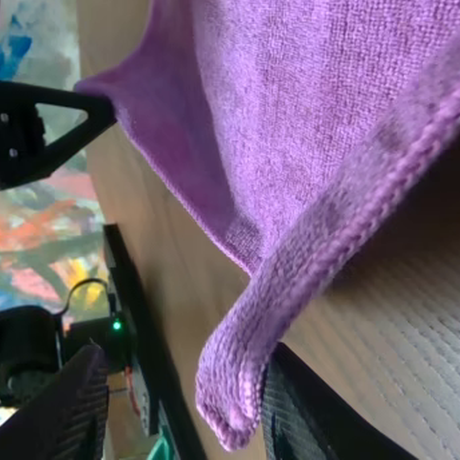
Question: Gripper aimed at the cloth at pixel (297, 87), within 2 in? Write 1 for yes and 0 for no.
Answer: 0

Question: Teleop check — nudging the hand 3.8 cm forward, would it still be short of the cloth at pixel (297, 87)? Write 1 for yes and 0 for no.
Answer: 1

